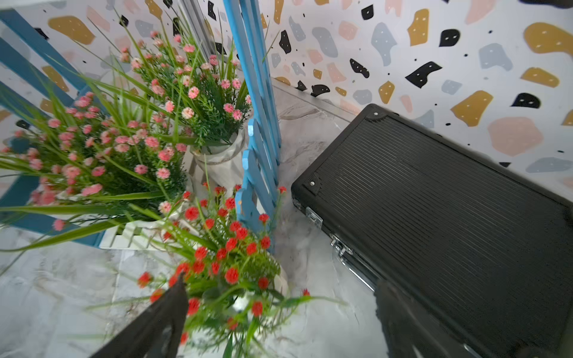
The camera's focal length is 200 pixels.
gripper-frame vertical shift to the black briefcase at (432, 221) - down by 6.1cm
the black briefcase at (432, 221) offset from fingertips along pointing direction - 12.8cm
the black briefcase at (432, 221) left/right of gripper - right
